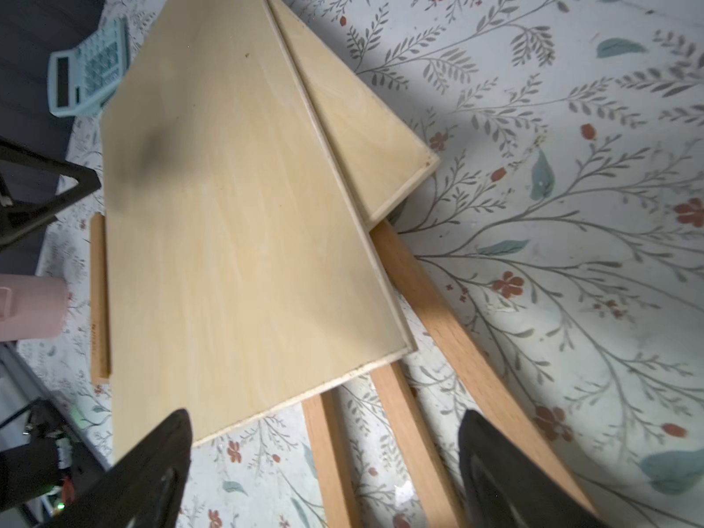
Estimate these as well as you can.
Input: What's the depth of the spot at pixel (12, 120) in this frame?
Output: 447 mm.
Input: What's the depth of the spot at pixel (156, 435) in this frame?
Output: 78 mm.
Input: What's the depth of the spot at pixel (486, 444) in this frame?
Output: 83 mm.
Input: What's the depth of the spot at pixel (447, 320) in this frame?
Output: 183 mm.
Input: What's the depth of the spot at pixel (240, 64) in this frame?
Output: 250 mm.
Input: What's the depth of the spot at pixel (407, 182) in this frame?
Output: 172 mm.
